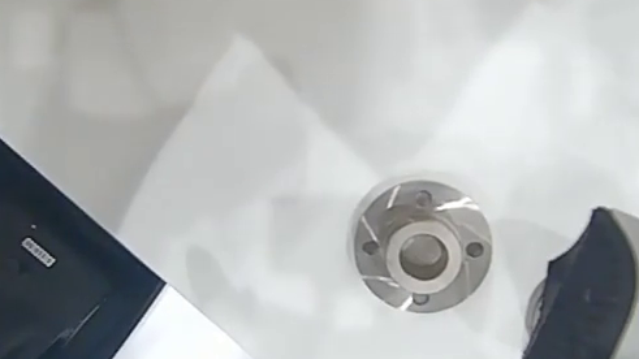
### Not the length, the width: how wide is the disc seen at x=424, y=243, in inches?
2.4 in

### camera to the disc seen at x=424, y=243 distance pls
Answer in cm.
It's 25.2 cm away.

